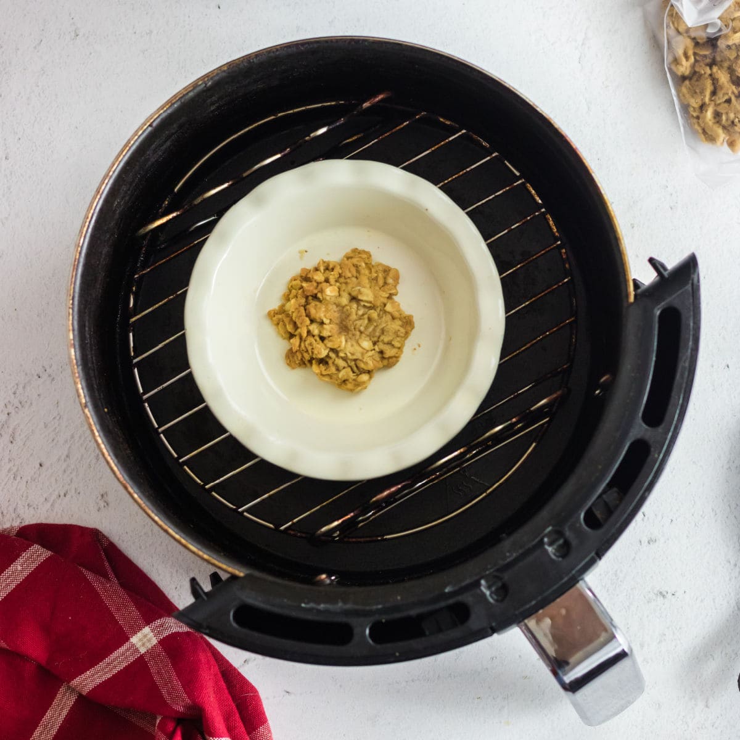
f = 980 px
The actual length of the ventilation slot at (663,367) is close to 4.5 cm.
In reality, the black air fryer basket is 22.5 cm wide.
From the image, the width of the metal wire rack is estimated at 19.0 cm.
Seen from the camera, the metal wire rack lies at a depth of 42.0 cm.
